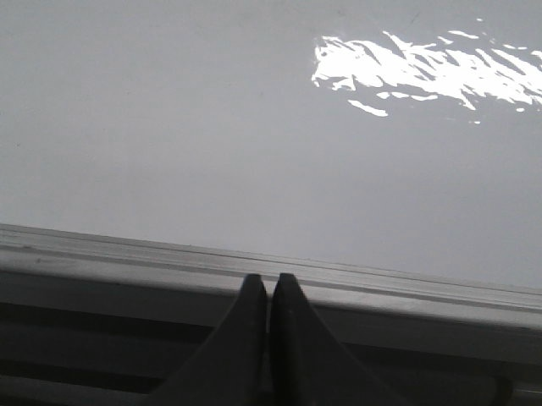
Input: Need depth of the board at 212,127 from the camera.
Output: 20.8 centimeters.
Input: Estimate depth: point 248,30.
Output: 21.5 centimeters.
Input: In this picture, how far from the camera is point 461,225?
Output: 20.1 centimeters.
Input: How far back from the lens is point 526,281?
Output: 19.6 centimeters.
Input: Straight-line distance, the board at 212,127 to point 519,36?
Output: 16.3 centimeters.
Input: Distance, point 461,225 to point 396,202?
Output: 3.2 centimeters.
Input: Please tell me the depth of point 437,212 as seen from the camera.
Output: 20.2 centimeters.
